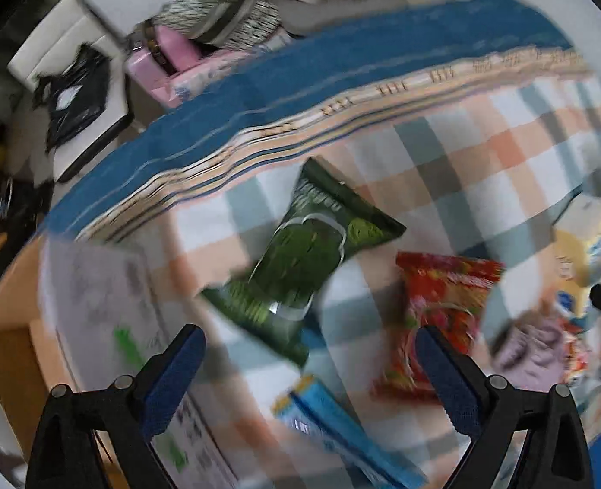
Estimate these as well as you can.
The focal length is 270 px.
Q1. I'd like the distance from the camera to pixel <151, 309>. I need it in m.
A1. Maybe 0.184 m.

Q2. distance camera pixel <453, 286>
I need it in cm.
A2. Depth: 15.0 cm.

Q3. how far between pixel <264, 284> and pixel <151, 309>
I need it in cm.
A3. ~10.4 cm

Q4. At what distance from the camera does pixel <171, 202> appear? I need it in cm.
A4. I'd estimate 20.3 cm.

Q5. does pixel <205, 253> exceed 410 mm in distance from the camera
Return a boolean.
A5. false

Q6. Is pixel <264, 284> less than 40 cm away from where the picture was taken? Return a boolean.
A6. true

